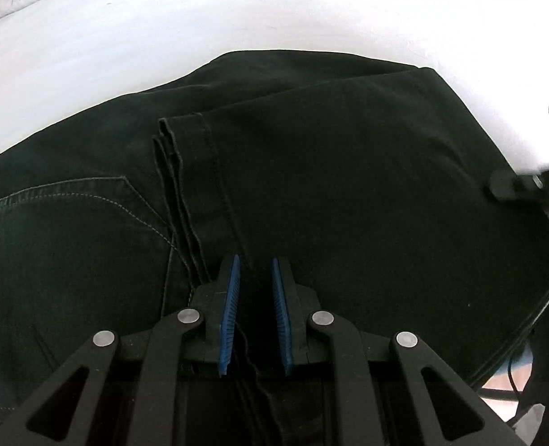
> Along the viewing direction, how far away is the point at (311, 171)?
16.5 centimeters
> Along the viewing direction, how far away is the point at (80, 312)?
11.9 centimeters
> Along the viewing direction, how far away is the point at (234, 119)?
17.1 centimeters
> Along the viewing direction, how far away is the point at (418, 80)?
23.3 centimeters
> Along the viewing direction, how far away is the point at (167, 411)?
4.9 centimeters
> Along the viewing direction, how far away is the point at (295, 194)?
15.8 centimeters
